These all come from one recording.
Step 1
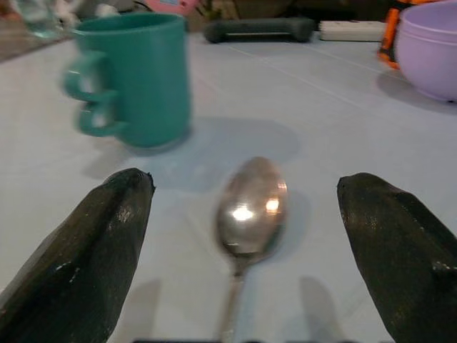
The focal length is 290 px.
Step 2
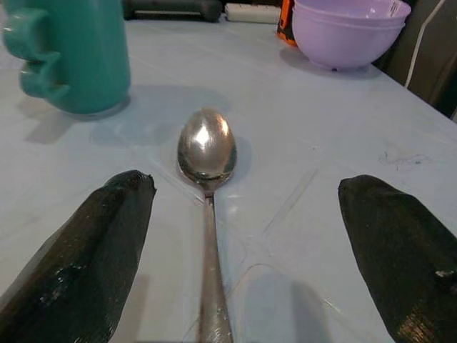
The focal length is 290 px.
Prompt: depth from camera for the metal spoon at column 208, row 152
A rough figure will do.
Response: Roughly 18 centimetres.

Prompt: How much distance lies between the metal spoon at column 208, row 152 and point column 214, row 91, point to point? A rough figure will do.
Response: Roughly 14 centimetres.

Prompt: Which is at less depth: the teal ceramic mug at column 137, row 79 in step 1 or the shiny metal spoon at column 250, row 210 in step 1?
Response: The shiny metal spoon.

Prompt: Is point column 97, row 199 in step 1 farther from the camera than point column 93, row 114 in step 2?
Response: No.

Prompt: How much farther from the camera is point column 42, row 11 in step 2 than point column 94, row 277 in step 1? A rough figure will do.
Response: 12 centimetres.

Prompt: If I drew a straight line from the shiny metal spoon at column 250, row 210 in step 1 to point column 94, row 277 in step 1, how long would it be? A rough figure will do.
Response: Roughly 10 centimetres.

